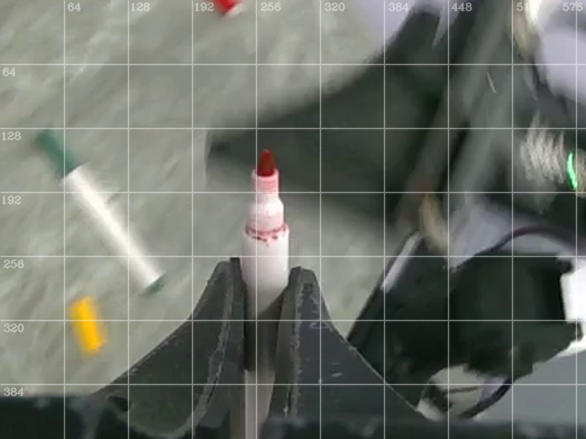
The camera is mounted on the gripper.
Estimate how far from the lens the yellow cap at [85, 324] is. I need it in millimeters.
401 mm
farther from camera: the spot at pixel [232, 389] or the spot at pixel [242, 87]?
the spot at pixel [242, 87]
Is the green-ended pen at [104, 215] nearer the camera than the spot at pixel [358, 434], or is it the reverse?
the spot at pixel [358, 434]
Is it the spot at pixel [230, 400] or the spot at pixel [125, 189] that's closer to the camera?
the spot at pixel [230, 400]
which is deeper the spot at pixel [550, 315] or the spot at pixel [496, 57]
the spot at pixel [550, 315]
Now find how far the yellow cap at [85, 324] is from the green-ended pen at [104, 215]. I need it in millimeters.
70 mm
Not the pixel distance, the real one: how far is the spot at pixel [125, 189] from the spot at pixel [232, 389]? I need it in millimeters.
386 mm
